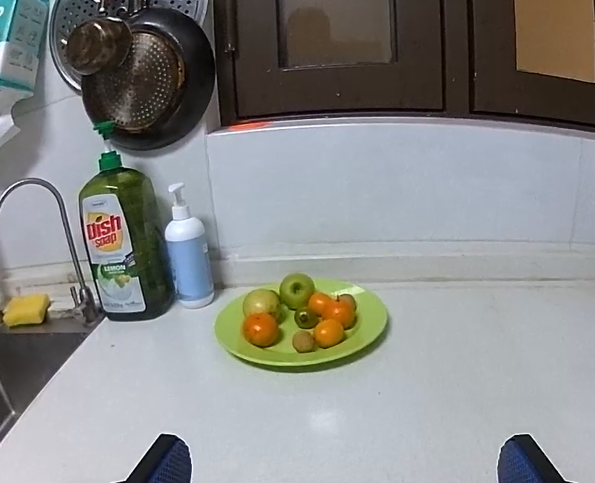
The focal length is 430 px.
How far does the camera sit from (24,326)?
674 millimetres

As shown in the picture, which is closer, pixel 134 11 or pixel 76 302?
pixel 134 11

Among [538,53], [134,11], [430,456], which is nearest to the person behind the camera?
[430,456]

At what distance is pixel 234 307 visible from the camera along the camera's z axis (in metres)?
0.59

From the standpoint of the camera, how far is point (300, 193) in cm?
65.7

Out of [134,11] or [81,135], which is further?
[81,135]

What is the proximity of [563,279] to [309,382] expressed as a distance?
19.13 inches

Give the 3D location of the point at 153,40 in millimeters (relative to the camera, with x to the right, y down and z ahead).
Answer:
(-211, -298, 553)

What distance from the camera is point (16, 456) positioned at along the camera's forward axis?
345mm

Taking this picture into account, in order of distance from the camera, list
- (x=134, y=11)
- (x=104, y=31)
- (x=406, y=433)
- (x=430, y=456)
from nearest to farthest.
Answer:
(x=430, y=456), (x=406, y=433), (x=104, y=31), (x=134, y=11)

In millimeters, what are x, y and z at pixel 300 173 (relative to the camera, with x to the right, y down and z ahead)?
(4, -103, 648)

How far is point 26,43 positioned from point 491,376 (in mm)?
840

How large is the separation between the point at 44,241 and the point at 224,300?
401mm

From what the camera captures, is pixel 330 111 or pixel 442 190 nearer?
pixel 442 190

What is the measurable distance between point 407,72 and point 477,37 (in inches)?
5.26

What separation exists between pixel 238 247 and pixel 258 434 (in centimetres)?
37.3

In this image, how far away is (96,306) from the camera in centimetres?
68.3

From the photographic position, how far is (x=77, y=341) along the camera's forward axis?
1.970 ft

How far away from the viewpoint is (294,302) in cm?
57.6

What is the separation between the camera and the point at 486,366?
43.4 cm

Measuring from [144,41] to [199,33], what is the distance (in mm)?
81

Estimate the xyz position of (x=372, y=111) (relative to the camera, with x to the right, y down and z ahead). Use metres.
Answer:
(0.117, -0.213, 0.669)

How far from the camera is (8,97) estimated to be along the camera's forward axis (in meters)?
0.57
